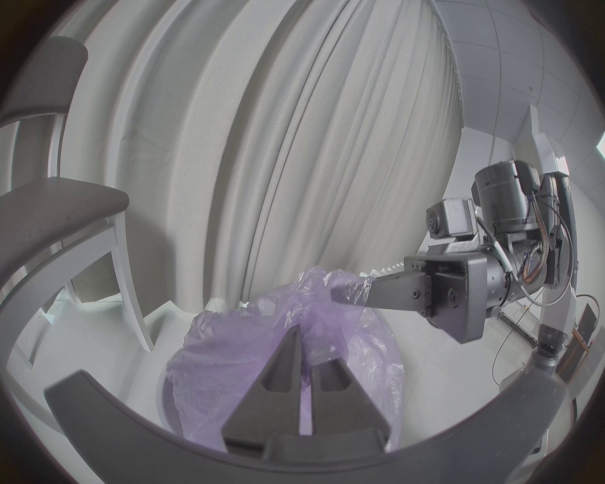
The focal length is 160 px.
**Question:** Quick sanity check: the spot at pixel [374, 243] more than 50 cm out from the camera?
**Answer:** yes

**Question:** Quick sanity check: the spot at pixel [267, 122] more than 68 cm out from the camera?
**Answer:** no

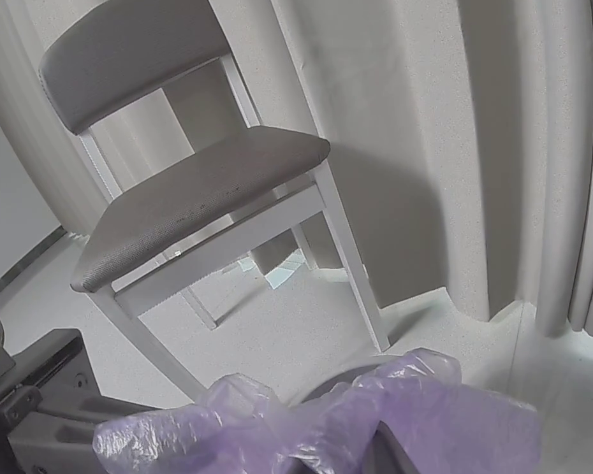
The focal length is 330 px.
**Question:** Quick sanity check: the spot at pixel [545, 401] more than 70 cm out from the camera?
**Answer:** no

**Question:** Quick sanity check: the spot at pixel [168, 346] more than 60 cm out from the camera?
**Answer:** yes

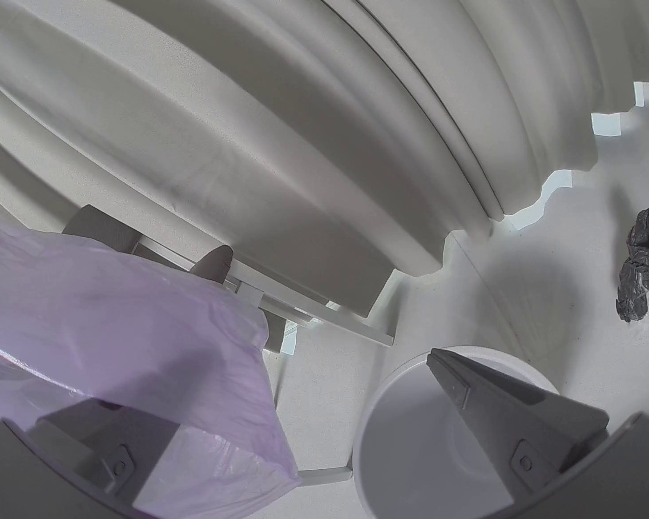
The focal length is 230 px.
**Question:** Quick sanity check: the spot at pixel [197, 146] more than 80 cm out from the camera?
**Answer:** no

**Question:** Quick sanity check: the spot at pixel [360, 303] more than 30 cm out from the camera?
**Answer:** yes

